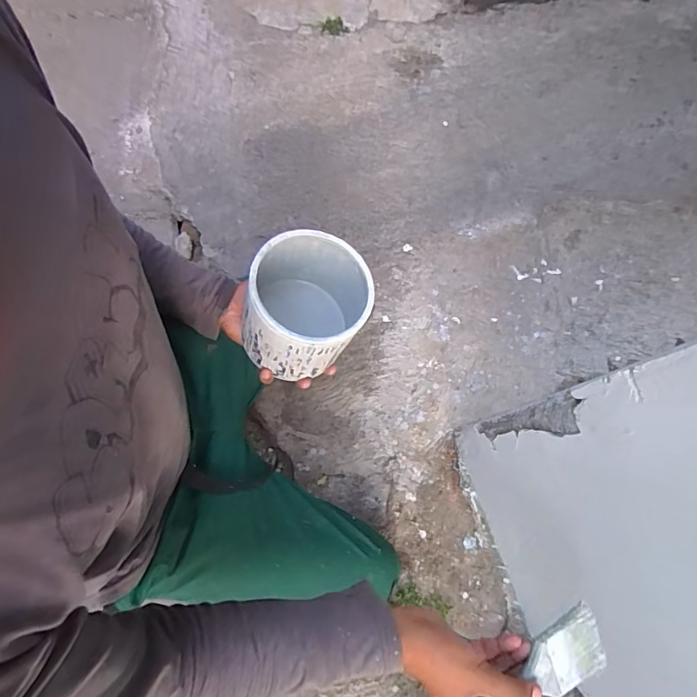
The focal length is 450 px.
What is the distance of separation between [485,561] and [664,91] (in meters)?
1.14

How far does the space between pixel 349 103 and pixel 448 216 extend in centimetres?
36.5

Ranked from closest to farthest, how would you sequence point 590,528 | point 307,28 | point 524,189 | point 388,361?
point 590,528 → point 388,361 → point 524,189 → point 307,28

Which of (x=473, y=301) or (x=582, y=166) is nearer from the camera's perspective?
(x=473, y=301)

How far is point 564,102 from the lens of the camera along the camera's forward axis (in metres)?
1.05

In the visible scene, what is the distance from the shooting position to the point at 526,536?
26.92 inches

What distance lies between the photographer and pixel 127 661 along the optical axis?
32.1 centimetres

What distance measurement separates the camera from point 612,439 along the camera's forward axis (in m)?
0.45

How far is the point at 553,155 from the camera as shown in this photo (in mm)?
1005

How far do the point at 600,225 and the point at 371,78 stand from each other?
61.8 cm

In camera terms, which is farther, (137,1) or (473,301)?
(137,1)

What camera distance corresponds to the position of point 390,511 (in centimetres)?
75.6

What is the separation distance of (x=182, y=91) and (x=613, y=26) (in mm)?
1052

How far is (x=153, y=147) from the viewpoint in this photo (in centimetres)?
103.3

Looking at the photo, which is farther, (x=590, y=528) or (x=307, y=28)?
(x=307, y=28)

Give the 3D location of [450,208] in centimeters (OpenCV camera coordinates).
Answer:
(21.5, -29.5, 95.8)

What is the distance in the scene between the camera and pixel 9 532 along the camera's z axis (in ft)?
0.69

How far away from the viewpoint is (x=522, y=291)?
2.937 feet

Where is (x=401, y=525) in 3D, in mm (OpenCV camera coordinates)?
(88, 292, 749)

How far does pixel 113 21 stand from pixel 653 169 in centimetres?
137.8

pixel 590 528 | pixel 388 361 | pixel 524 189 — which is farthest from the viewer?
pixel 524 189

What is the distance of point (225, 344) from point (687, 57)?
132.6 cm

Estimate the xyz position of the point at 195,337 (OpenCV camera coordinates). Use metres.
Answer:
(-0.200, -0.014, 0.593)
